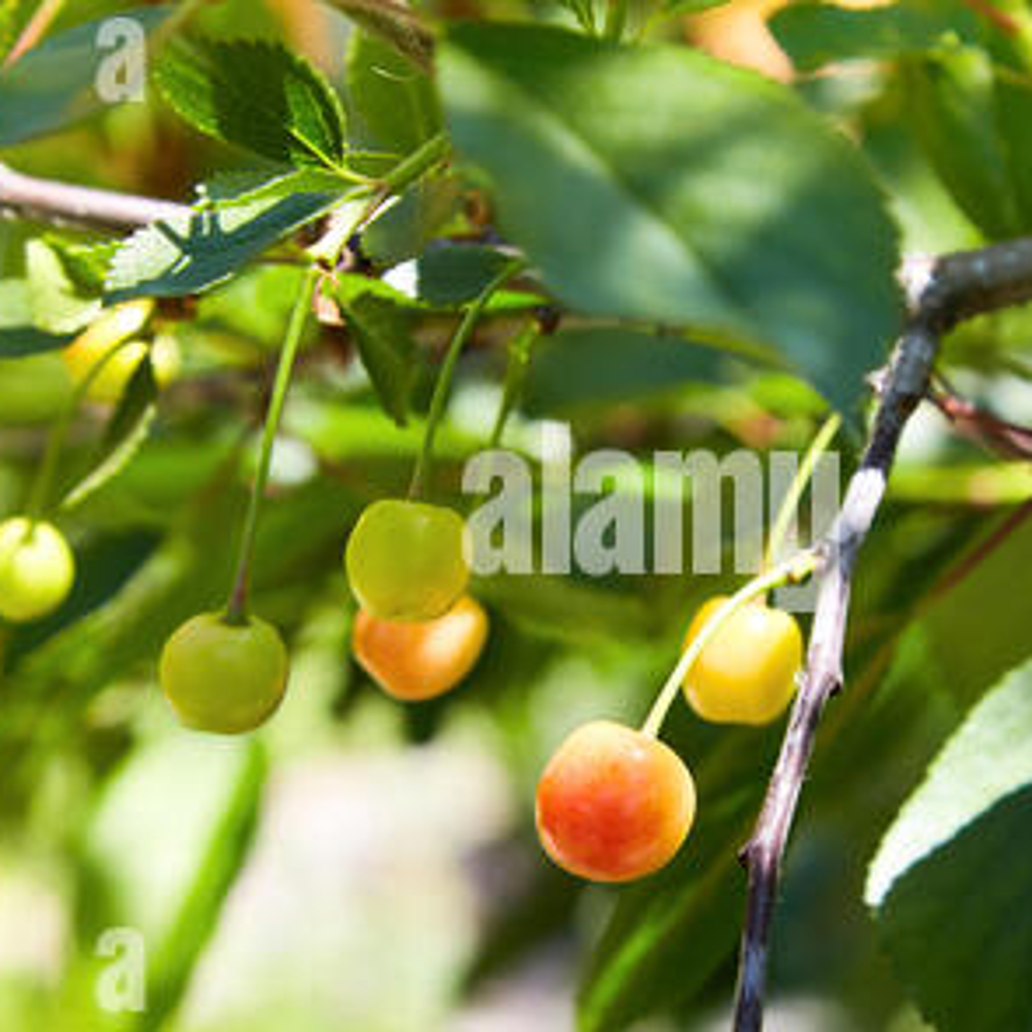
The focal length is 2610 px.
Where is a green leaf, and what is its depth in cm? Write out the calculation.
Location: (680, 194)
Endpoints: (442, 57), (897, 320)
Apparent size = √((897 − 442)² + (320 − 57)²) = 526 px
Real size ≈ 4.9 cm
Depth = focal length × real size ÷ apparent size = 2610 × 4.9 ÷ 526 = 24.3 cm
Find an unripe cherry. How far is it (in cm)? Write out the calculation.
Location: (421, 648)
Endpoints: (358, 662), (484, 638)
Apparent size = √((484 − 358)² + (662 − 638)²) = 128 px
Real size ≈ 1.7 cm
Depth = focal length × real size ÷ apparent size = 2610 × 1.7 ÷ 128 = 34.7 cm
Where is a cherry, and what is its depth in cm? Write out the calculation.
Location: (613, 802)
Endpoints: (536, 830), (690, 778)
Apparent size = √((690 − 536)² + (830 − 778)²) = 163 px
Real size ≈ 1.8 cm
Depth = focal length × real size ÷ apparent size = 2610 × 1.8 ÷ 163 = 28.8 cm
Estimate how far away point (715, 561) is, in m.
0.417
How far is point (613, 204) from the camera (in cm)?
24.2
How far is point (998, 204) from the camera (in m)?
0.393
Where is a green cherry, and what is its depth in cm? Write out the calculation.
Location: (225, 673)
Endpoints: (159, 673), (288, 673)
Apparent size = 288 − 159 = 129 px
Real size ≈ 1.5 cm
Depth = focal length × real size ÷ apparent size = 2610 × 1.5 ÷ 129 = 30.3 cm
